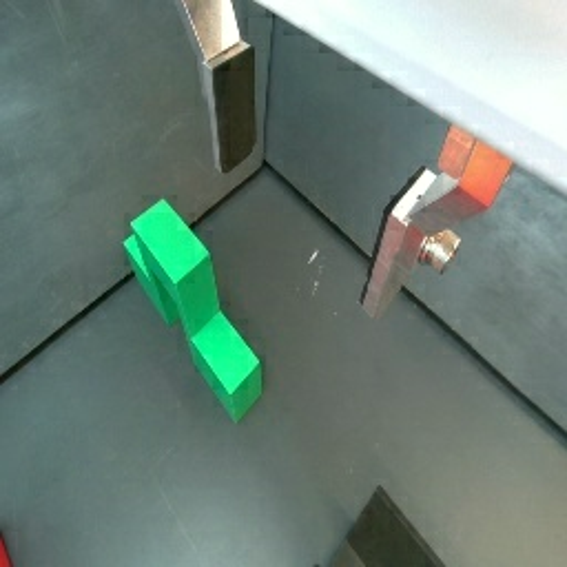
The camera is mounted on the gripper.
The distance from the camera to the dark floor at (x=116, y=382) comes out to 311mm.
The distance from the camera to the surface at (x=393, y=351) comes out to 327mm.
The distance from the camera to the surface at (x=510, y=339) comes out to 298mm.
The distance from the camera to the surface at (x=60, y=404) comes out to 301mm.
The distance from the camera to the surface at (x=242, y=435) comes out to 290mm.
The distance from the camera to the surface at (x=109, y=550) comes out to 250mm.
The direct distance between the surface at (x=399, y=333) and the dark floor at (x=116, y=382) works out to 266mm.
